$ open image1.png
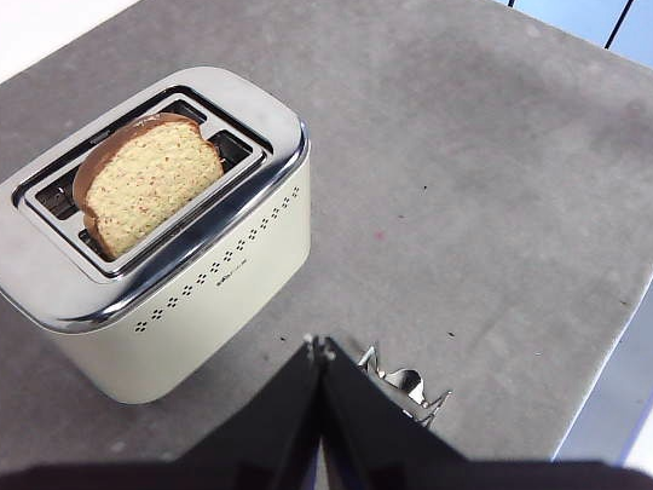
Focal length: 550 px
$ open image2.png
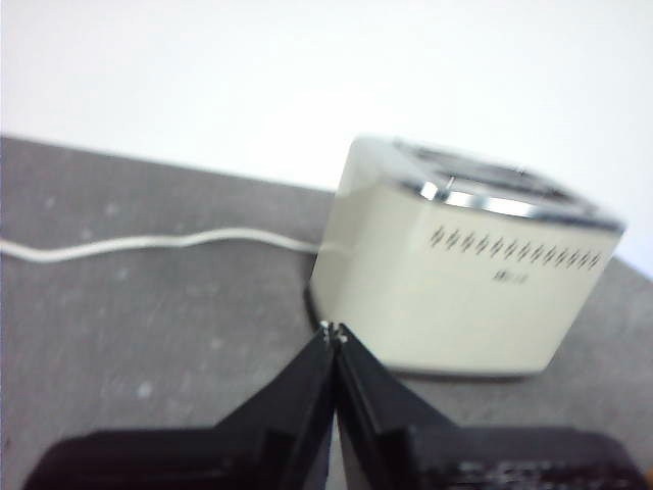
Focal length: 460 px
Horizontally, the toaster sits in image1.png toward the left.
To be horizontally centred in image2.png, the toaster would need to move left.
